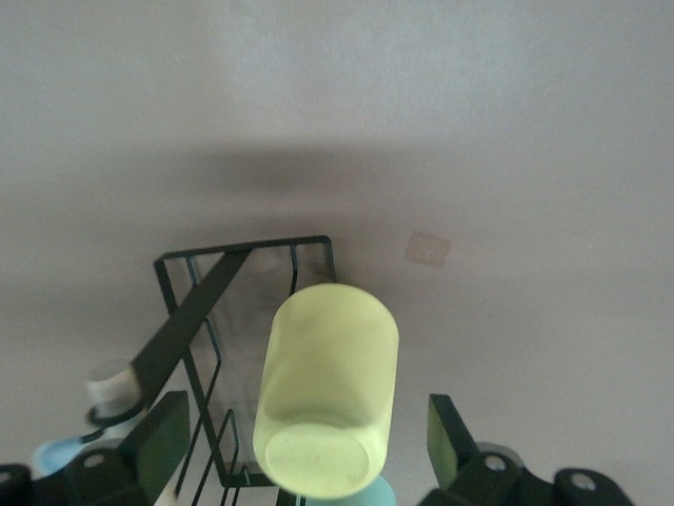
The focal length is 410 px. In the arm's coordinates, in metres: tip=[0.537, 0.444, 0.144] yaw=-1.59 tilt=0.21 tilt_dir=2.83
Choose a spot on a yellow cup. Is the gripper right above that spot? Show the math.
Yellow cup: pixel (329, 376)
Going straight down, the gripper lands at: (316, 384)
Offset right in the image: about 0.006 m
Offset up in the image: about 0.001 m
Image right, in the arm's axes = (cos(yaw), sin(yaw)) = (cos(-1.59), sin(-1.59)) = (-0.019, -1.000)
Image up, in the arm's axes = (-sin(yaw), cos(yaw)) = (1.000, -0.019)
Move = offset right * image right + offset up * image up = 0.006 * (-0.019, -1.000) + 0.001 * (1.000, -0.019) = (0.001, -0.006) m
Goal = tip + move = (0.537, 0.444) + (0.001, -0.006) = (0.538, 0.438) m
Distance to move = sqrt(0.001^2 + (-0.006)^2) = 0.006 m
Lined up (within 0.02 m)? 0.006 < 0.02, so yes
